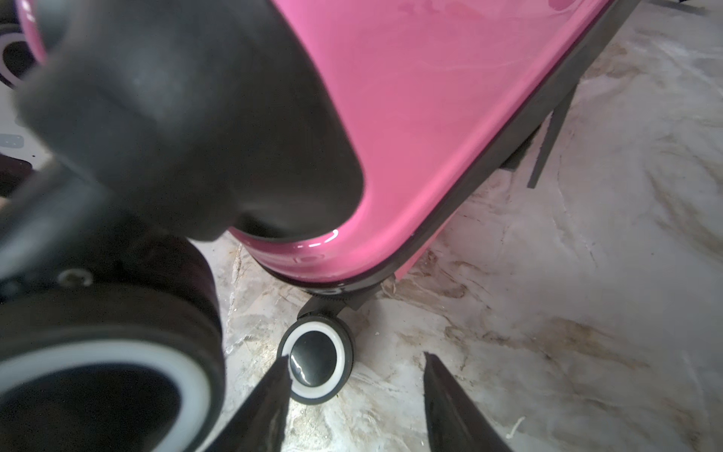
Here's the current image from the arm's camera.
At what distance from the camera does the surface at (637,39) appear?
Roughly 0.263 m
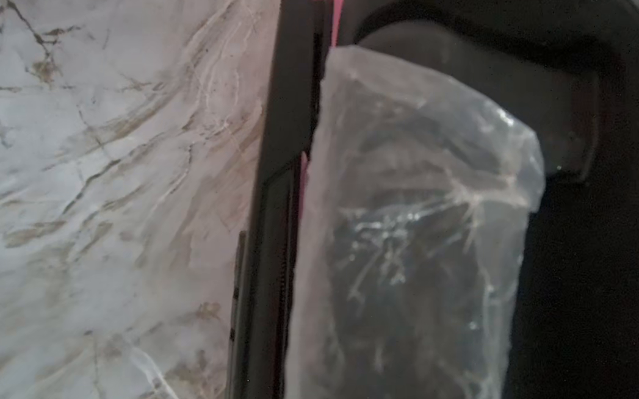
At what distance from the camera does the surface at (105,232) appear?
Roughly 0.259 m
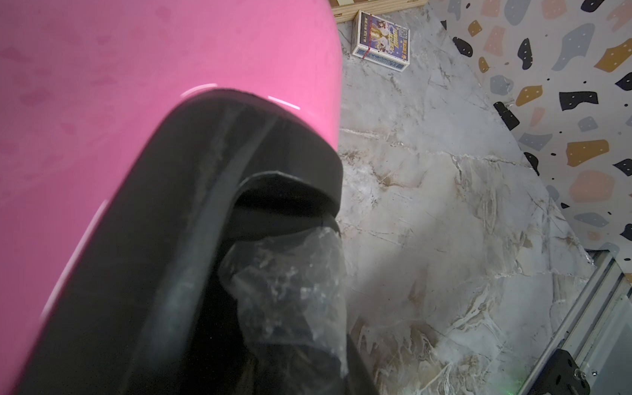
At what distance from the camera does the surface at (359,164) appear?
Roughly 0.343 m
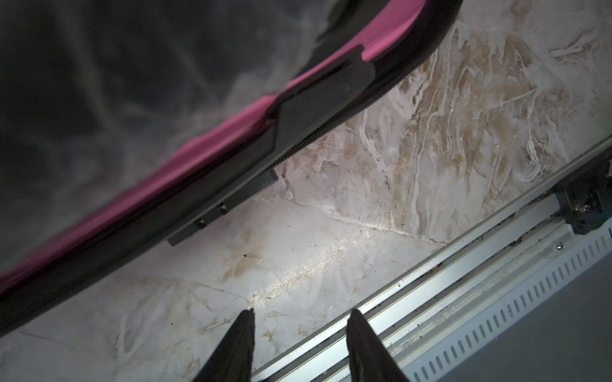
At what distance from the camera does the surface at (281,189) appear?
Roughly 0.222 m
